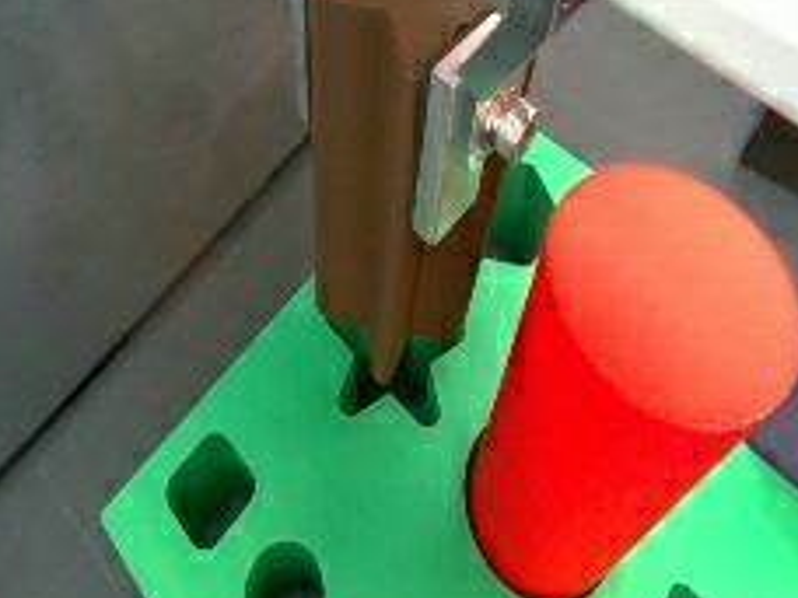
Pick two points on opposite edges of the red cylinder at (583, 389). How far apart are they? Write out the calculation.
True span ≈ 10.6 cm
Edges: (471, 503), (750, 223)
Span in pixels = sqrt((750 - 471)^2 + (503 - 223)^2) = 395 px
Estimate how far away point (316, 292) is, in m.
0.181
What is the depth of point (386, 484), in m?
0.196
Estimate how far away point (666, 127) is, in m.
0.343
